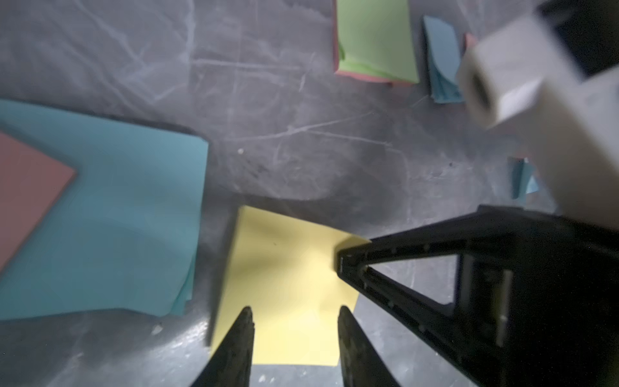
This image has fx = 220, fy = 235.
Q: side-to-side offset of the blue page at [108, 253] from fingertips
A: 8.0 centimeters left, more or less.
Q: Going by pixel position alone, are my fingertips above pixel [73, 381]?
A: Yes.
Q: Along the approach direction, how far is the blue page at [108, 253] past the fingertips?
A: Looks like 0.8 centimeters.
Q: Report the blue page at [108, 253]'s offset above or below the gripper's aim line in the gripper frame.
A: Approximately 2.7 centimeters up.
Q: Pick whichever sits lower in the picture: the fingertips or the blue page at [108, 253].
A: The fingertips are lower in the picture.
